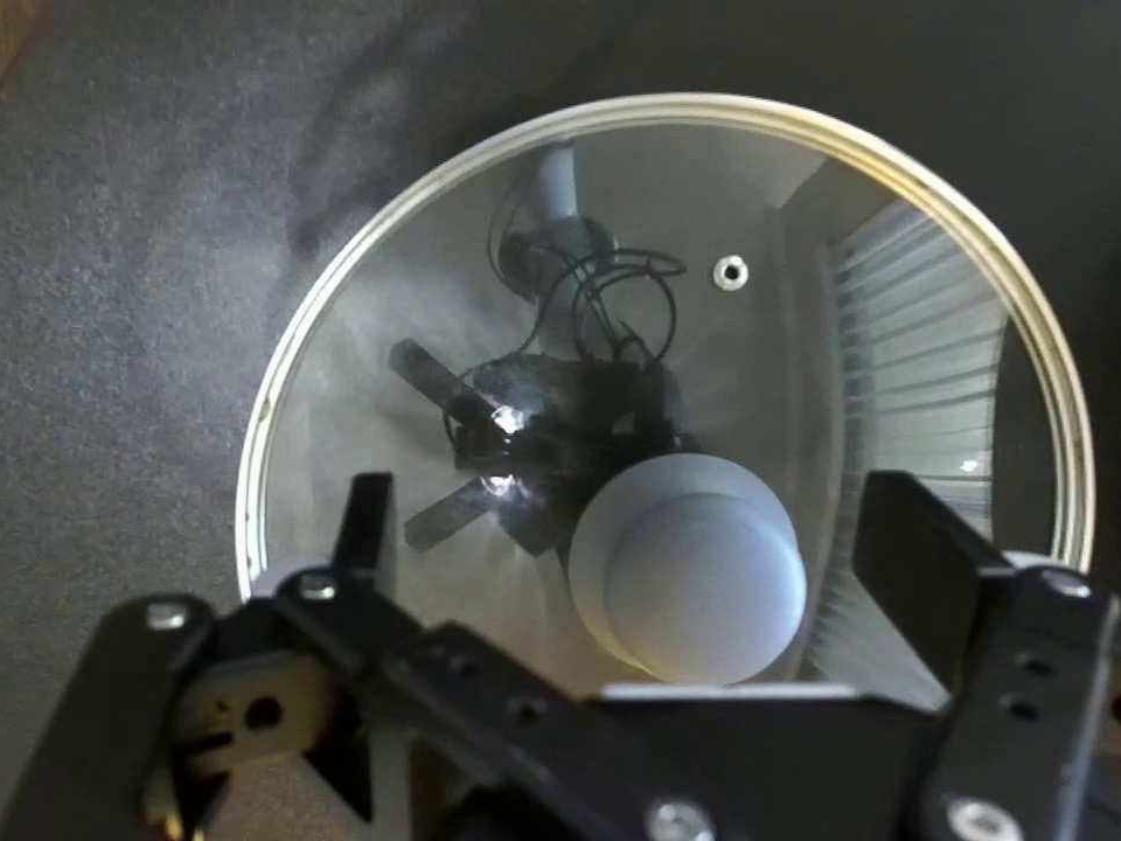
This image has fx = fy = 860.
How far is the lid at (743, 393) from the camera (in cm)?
26.4
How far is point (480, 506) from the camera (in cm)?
27.2
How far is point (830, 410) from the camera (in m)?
0.269
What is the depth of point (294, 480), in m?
0.270
